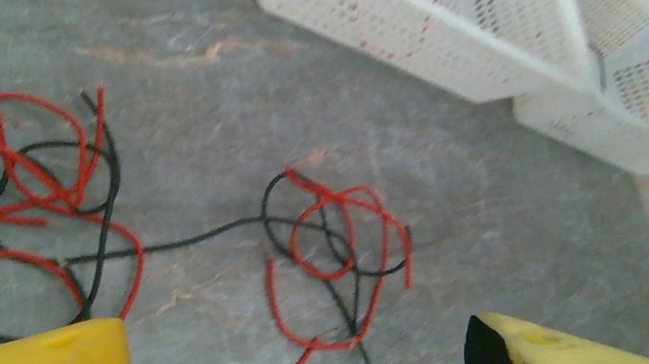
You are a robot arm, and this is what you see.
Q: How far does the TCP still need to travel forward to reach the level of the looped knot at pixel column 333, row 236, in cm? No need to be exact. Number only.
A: 23
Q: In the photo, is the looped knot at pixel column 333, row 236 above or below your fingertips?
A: above
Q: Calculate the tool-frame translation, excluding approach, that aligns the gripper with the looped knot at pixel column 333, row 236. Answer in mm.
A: 29 to the right, 129 down
